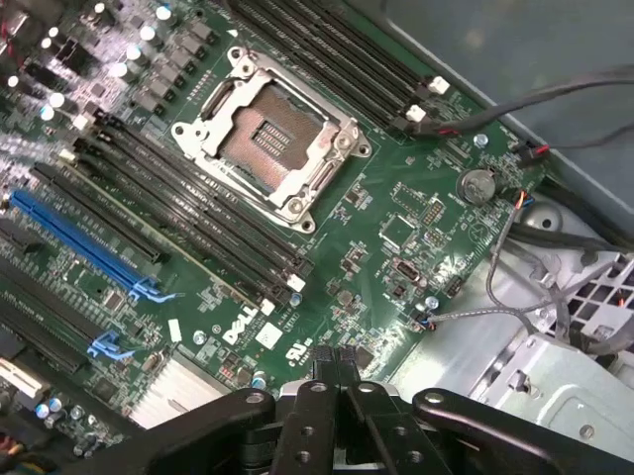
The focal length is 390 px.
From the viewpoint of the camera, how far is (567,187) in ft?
0.811

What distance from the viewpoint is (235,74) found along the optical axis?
0.224m

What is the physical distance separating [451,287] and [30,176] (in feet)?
0.855

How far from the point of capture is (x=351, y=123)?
228 millimetres

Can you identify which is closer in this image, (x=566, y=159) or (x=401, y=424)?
(x=401, y=424)

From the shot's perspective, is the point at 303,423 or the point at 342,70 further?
the point at 342,70

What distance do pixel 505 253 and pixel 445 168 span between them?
71 millimetres

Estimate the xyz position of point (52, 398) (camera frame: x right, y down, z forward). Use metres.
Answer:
(-0.158, 0.093, 0.231)

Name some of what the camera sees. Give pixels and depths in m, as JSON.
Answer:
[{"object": "board", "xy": [396, 233], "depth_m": 0.233}]

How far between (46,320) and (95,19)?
0.597ft

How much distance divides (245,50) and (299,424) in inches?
8.31

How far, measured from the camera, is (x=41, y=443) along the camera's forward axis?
21.8 cm

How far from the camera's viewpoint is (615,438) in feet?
0.508

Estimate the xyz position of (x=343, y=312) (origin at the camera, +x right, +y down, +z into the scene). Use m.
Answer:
(0.016, 0.042, 0.234)

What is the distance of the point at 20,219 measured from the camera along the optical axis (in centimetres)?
23.3

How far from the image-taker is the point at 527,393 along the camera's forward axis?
155 millimetres

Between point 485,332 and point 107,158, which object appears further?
point 485,332

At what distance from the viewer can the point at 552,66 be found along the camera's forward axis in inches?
6.78
